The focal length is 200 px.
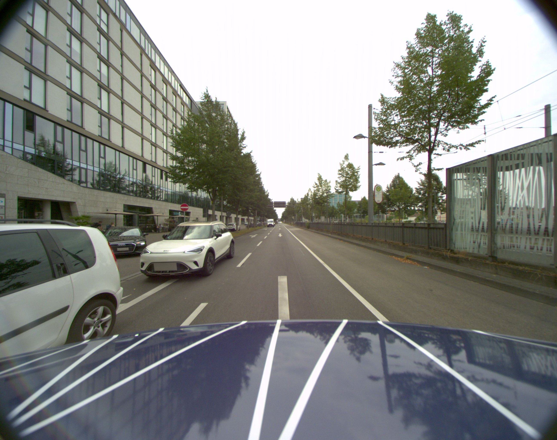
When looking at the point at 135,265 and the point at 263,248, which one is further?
the point at 263,248

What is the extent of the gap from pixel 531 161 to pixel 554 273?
2.94 meters

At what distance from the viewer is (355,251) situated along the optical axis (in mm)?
10490

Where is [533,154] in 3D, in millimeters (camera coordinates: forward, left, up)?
(4098, -5323, 1423)

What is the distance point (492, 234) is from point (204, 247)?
7.56 meters

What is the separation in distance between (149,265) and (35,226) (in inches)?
817

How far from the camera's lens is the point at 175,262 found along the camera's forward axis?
498 cm

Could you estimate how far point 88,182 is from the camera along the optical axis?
784 inches

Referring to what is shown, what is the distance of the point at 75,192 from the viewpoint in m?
18.1

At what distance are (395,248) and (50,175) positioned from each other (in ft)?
84.1

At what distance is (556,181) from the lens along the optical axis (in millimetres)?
3584

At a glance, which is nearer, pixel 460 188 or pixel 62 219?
pixel 460 188

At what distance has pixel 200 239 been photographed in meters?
8.05

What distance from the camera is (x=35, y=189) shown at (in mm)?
15150

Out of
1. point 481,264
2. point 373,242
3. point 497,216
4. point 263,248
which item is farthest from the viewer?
point 263,248

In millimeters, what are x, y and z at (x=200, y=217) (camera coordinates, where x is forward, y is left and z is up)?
(46562, 18786, 1094)

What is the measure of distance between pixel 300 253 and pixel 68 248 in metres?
8.48

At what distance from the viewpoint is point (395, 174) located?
154 feet

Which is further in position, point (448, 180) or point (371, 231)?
point (371, 231)

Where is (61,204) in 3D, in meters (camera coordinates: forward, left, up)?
(18.31, 20.40, 1.62)

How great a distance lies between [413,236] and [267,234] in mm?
18086

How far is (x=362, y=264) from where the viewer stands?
7.31 meters

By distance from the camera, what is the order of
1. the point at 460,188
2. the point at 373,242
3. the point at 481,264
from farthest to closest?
the point at 373,242, the point at 460,188, the point at 481,264
